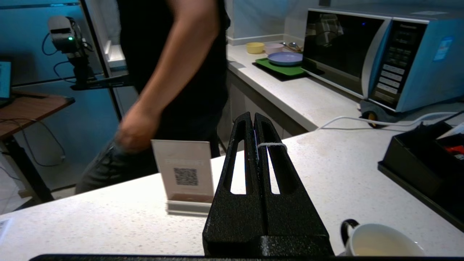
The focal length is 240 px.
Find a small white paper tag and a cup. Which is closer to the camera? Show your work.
Small white paper tag: pixel (182, 156), depth ≈ 41.9 cm
Cup: pixel (376, 240), depth ≈ 32.6 cm
Comparison: 32.6 < 41.9
Closer to the camera: cup
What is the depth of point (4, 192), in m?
1.615
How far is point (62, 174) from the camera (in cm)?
167.2
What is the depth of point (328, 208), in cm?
46.5
